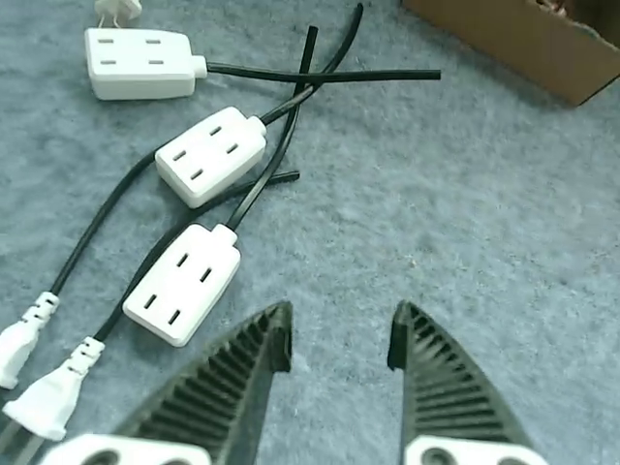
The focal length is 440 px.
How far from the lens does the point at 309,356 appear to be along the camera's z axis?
0.691ft

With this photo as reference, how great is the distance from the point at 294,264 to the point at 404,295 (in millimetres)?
61

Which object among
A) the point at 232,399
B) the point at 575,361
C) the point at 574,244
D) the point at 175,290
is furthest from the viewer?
the point at 574,244

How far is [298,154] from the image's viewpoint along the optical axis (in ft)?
0.798

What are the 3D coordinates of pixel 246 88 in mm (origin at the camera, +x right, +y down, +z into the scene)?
(-42, -81, 247)

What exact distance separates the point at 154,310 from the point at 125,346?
2.6 centimetres

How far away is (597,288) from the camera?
0.267 m

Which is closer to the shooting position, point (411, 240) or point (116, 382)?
point (116, 382)

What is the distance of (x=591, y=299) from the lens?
0.264m

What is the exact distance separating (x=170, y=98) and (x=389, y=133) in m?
0.126

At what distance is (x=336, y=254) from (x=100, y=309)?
11.4cm

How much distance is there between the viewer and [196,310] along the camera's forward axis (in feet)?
0.607

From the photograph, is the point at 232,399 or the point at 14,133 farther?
the point at 14,133

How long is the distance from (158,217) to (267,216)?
53 millimetres

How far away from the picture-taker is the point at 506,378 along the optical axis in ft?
0.764

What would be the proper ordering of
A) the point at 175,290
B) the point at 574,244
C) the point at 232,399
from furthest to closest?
the point at 574,244, the point at 175,290, the point at 232,399

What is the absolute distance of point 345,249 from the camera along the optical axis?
0.758 feet

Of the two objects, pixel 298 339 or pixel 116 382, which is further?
pixel 298 339

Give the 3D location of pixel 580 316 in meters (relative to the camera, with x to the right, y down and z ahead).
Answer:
(0.152, 0.049, 0.258)

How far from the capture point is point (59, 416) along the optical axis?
0.542 feet

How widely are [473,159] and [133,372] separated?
0.223 meters

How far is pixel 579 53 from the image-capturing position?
0.283 meters

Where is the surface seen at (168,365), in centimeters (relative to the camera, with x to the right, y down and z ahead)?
(-6.8, 5.9, 19.4)
